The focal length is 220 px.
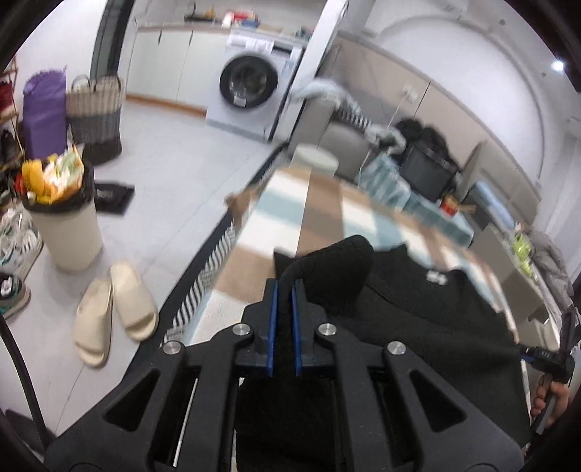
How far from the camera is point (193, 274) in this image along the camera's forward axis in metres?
0.819

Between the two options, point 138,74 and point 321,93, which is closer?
point 321,93

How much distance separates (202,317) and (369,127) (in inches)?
72.87

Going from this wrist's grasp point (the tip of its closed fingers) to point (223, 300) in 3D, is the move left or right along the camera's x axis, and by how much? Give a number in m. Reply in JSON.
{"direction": "left", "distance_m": 0.060}

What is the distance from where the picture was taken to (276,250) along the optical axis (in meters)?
0.261

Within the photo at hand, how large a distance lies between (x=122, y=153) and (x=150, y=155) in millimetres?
238

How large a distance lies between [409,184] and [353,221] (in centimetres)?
95.7

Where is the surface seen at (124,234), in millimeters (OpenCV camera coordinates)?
(-708, 14, 818)

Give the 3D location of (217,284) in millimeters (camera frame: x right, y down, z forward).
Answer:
(-69, 57, 226)

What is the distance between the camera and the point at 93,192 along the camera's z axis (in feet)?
1.707

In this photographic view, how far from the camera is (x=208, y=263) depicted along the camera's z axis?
88.1cm

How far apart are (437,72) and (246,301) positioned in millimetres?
3006

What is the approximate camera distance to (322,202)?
16.55 inches

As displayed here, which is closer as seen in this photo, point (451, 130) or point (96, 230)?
point (96, 230)

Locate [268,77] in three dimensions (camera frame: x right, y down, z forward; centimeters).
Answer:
(-13.1, -131.1, 159.6)

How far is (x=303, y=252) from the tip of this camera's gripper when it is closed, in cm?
17.5

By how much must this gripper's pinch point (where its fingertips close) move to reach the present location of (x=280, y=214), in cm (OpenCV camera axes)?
(-0.4, -6.0, 21.9)

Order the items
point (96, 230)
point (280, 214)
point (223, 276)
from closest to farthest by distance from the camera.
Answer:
point (223, 276) → point (280, 214) → point (96, 230)

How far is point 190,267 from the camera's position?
2.753 feet

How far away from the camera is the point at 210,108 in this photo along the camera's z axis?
1.974 meters

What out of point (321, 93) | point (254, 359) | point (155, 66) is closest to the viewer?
point (254, 359)

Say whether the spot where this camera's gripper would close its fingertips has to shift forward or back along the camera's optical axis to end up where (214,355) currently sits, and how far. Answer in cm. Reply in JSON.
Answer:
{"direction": "back", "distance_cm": 6.7}

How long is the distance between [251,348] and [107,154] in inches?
63.43

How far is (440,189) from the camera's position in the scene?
103.8 cm

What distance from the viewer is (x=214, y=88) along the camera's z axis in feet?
6.027

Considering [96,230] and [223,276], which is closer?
[223,276]

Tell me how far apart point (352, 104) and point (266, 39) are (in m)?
0.997
